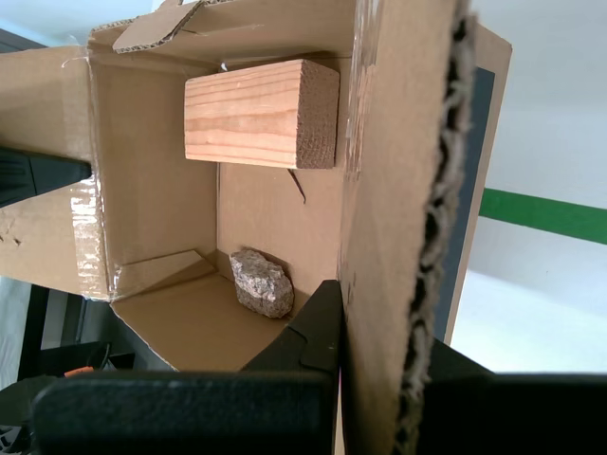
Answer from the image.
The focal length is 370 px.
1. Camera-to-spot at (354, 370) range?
2.7 inches
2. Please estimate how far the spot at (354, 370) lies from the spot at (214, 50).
9.5 inches
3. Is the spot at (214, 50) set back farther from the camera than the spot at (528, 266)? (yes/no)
Yes
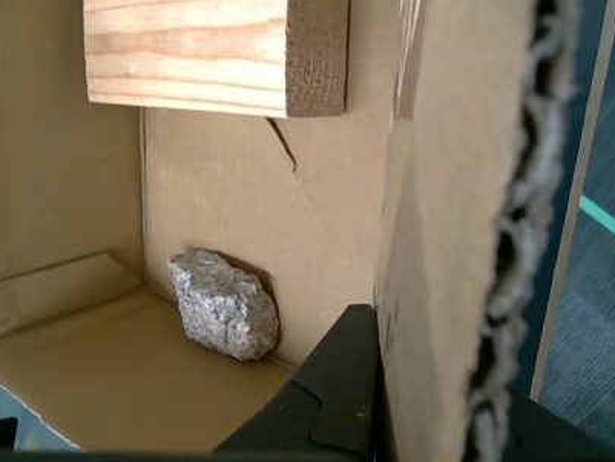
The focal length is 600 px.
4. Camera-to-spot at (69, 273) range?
12.3 inches
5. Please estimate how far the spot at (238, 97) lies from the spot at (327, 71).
1.3 inches
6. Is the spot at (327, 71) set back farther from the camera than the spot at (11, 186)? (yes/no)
No
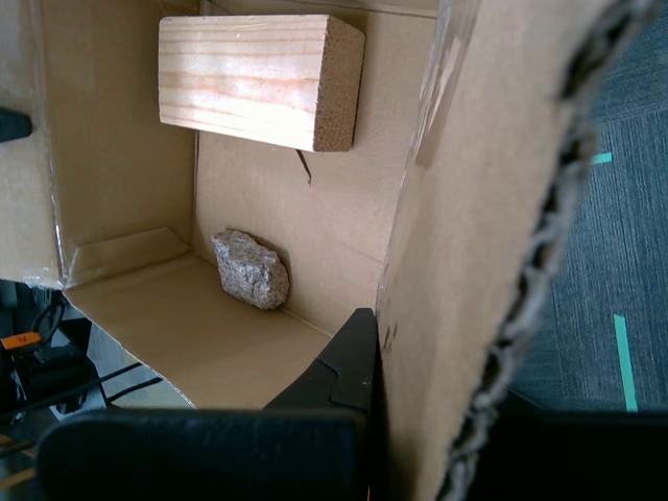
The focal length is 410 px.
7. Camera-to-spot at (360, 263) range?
9.8 inches
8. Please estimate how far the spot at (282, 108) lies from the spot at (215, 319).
5.9 inches
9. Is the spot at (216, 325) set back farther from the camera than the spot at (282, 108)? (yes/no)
Yes
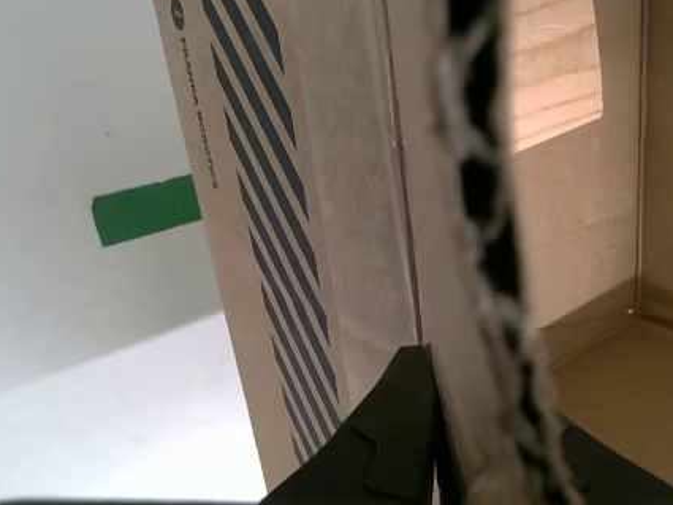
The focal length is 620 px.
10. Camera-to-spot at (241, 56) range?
5.4 inches
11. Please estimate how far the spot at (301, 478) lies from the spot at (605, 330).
11.6 inches
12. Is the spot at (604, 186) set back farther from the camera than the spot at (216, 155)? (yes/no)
Yes
